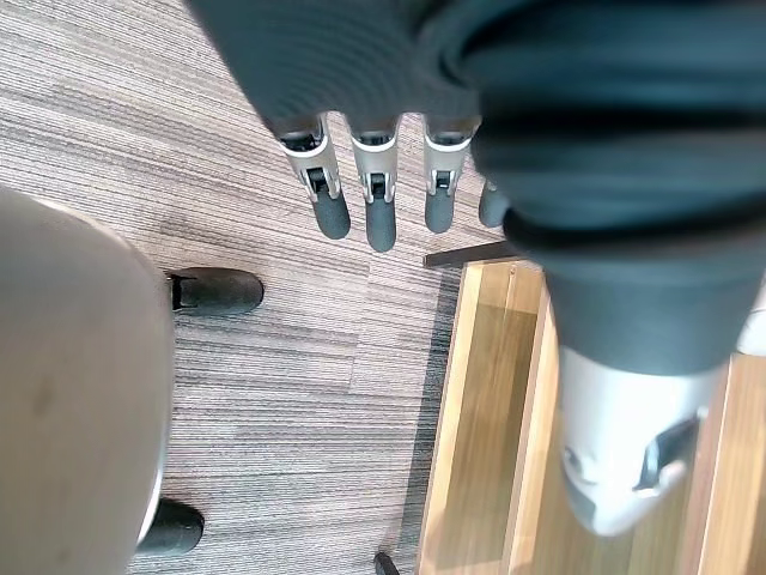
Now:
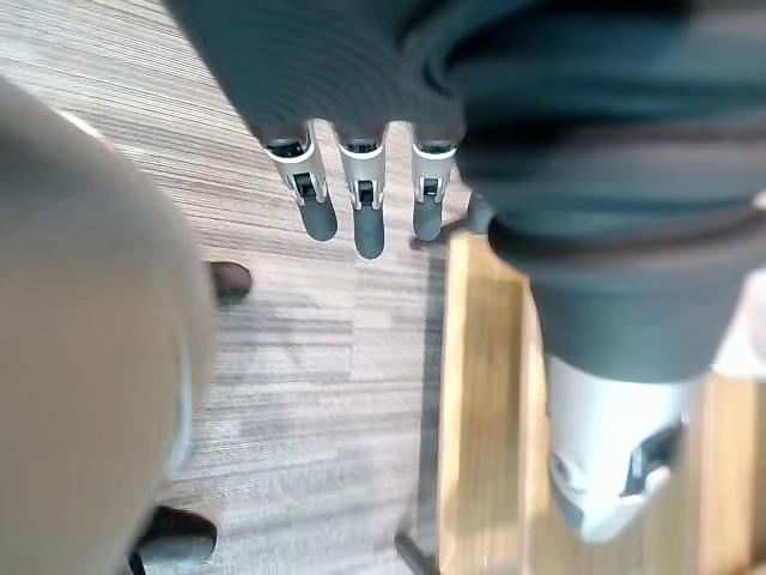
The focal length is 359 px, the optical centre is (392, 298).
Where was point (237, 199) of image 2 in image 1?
[255, 202]
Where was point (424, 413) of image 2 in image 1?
[418, 433]
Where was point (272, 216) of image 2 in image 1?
[288, 222]
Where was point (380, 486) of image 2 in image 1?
[366, 503]
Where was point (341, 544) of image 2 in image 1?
[322, 555]
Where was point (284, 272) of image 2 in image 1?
[294, 280]
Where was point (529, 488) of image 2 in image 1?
[517, 535]
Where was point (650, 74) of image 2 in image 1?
on the gripper
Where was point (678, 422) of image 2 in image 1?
on the gripper
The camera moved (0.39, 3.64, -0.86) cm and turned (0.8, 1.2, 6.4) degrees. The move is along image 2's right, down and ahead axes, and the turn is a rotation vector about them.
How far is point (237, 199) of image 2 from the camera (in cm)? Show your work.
Same point in image 1: (255, 202)
Lens distortion: small
Without the rotation = (255, 202) rotated by (-0.8, -1.2, -6.4) degrees = (237, 223)
Shift in y = 223 − 199 = 24 px
Pixels from centre = 223 − 298 = -75 px
Depth = (focal length × move down − pixels from centre × move ahead) ÷ shift = (359 × 3.64 − (-75) × (-0.86)) ÷ 24 = (1306.76 − 64.5) ÷ 24 = 1242.26 ÷ 24 = 51.8 cm
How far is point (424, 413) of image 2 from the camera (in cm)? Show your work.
Same point in image 1: (418, 433)
Lens distortion: small
Without the rotation = (418, 433) rotated by (-0.8, -1.2, -6.4) degrees = (426, 435)
Shift in y = 435 − 413 = 22 px
Pixels from centre = 435 − 298 = 137 px
Depth = (focal length × move down − pixels from centre × move ahead) ÷ shift = (359 × 3.64 − 137 × (-0.86)) ÷ 22 = (1306.76 − (-117.82)) ÷ 22 = 1424.58 ÷ 22 = 64.8 cm
